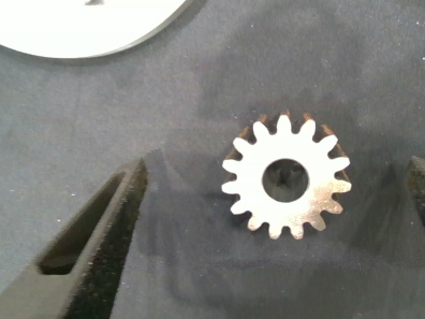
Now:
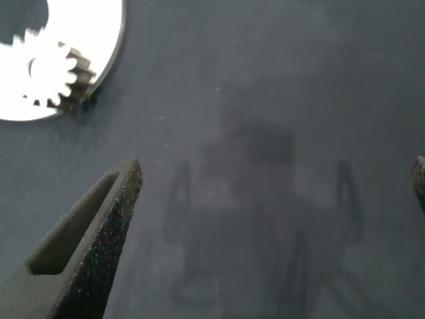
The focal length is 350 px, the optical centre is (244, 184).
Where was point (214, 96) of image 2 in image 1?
[349, 110]
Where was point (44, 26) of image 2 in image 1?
out of view
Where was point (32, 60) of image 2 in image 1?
out of view
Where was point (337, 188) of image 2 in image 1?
out of view
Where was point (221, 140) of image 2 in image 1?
hidden
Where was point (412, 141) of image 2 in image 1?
out of view
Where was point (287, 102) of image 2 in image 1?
out of view
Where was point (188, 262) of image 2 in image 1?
out of view
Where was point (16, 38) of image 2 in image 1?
out of view
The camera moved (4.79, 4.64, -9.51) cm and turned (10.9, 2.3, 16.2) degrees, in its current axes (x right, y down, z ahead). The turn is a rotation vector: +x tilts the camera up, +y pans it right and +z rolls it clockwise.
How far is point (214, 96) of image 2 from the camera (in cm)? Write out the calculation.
In image 1: (349, 110)
Lens distortion: small
With the camera's turn undone = (349, 110) rotated by (-10.9, -2.3, -16.2) degrees = (317, 154)
Disparity in x = 317 - 214 = 103 px
Pixels from centre = 317 - 244 = 73 px
Depth = (focal length * move right - pixels from centre * move ahead) / disparity = (350 * 4.79 - 73 * (-9.51)) / 103 = (1676.5 - (-694.23)) / 103 = 2370.73 / 103 = 23.0 cm
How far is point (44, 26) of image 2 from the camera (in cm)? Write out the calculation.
In image 1: out of view, so can't triangulate
Depth ~ 22.6 cm
